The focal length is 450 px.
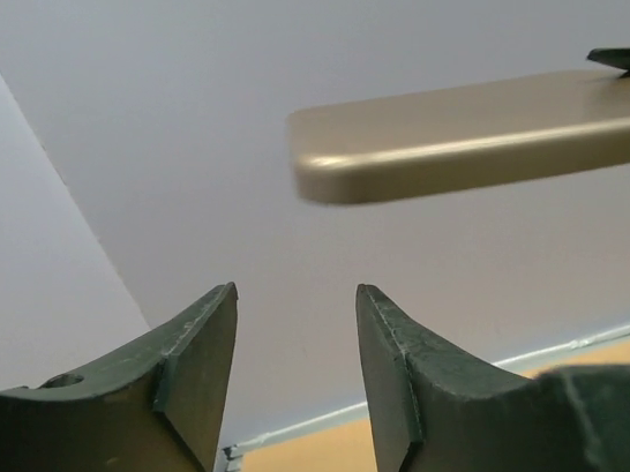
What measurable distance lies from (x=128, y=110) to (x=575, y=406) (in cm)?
58.4

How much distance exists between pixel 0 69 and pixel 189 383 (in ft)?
1.904

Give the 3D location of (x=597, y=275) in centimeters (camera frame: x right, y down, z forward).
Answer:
(41.5, 5.8, 65.9)

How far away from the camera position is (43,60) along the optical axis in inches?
20.26

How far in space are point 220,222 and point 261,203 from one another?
62 mm

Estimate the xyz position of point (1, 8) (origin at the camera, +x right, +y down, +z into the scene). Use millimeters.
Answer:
(-343, -248, 491)

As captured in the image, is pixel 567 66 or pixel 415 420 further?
pixel 567 66

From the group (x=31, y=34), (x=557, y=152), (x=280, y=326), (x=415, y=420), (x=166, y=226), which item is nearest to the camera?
(x=415, y=420)

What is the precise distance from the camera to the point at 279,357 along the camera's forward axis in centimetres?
70.3

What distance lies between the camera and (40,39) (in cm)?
50.6

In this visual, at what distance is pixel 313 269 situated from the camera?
25.47 inches

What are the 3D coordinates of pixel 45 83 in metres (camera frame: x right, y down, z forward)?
(-0.316, -0.178, 0.525)

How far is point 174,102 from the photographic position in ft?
1.770

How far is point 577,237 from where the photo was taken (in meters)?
0.636

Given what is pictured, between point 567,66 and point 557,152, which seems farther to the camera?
point 567,66

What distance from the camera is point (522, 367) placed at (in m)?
0.077

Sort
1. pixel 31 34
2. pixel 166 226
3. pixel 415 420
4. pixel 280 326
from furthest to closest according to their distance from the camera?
pixel 280 326 → pixel 166 226 → pixel 31 34 → pixel 415 420

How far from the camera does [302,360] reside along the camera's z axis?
0.706 metres

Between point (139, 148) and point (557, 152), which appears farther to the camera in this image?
point (139, 148)

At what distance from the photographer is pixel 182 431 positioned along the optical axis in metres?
0.096

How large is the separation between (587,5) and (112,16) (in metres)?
0.530

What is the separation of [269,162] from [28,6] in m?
0.312

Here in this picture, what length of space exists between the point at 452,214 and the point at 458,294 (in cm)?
12.9
